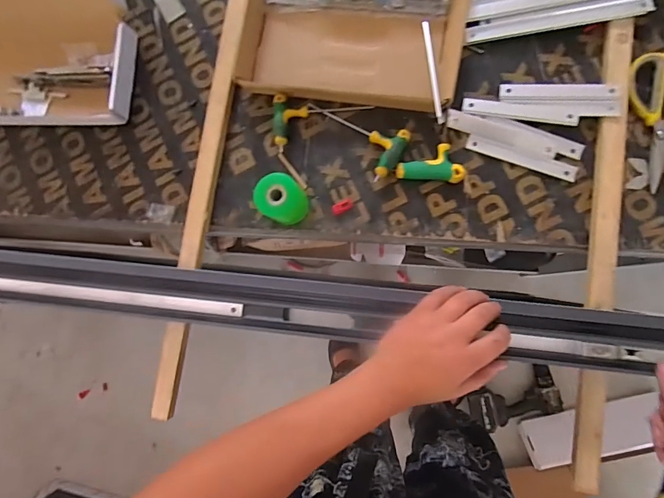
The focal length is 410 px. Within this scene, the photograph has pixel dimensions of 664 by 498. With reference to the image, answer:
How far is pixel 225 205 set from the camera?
562 millimetres

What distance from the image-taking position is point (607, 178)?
0.47m

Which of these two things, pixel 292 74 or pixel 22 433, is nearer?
pixel 292 74

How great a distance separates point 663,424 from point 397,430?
1047mm

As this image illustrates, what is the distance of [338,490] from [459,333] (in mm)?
223

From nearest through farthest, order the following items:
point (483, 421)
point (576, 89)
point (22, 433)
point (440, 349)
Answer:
1. point (440, 349)
2. point (576, 89)
3. point (483, 421)
4. point (22, 433)

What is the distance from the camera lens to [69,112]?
607 millimetres

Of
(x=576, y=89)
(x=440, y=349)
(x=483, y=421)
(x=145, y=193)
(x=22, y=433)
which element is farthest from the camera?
(x=22, y=433)

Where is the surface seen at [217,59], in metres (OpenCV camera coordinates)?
(-0.154, -0.257, 0.563)

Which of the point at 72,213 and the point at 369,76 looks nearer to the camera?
the point at 369,76

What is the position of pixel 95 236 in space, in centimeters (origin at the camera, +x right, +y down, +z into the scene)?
(-82.2, -4.4, 146.8)

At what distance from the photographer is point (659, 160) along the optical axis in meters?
0.47

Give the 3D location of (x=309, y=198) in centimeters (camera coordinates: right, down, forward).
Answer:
(-2.8, -6.7, 53.8)

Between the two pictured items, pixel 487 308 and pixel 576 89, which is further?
pixel 576 89

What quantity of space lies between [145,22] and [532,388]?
4.340 ft

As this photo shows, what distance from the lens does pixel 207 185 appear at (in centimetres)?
54.8

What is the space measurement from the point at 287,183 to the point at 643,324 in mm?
409

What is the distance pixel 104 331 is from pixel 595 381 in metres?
1.63

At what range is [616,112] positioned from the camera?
468 millimetres

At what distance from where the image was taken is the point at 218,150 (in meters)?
0.55

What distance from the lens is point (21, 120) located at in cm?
61.5

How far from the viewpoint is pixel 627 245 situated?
47.6cm

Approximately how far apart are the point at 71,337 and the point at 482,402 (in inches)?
58.38
